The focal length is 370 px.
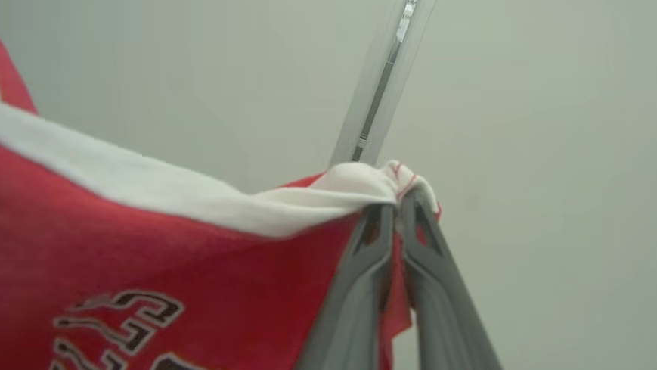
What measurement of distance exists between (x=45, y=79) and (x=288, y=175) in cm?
60.6

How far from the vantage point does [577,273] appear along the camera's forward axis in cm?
61.1

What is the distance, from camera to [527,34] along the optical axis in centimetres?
60.8

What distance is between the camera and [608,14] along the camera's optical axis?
56.6 cm

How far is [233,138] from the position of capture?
2.554 feet

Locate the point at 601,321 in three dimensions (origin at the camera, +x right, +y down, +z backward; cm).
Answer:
(48.1, 24.5, -60.4)

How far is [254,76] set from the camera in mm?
756

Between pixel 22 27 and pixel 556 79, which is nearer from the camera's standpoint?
pixel 556 79

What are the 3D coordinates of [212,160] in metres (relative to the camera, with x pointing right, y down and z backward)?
(-0.230, -0.051, -0.795)

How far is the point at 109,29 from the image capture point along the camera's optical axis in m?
0.839

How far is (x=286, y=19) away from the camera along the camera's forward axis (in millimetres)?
729

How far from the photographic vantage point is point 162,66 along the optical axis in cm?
81.0

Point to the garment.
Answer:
(89, 253)

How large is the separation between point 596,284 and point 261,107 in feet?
2.308

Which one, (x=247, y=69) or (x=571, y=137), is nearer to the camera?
(x=571, y=137)

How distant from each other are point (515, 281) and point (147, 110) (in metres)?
0.806

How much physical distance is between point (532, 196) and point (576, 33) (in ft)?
0.975

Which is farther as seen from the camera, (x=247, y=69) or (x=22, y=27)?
(x=22, y=27)
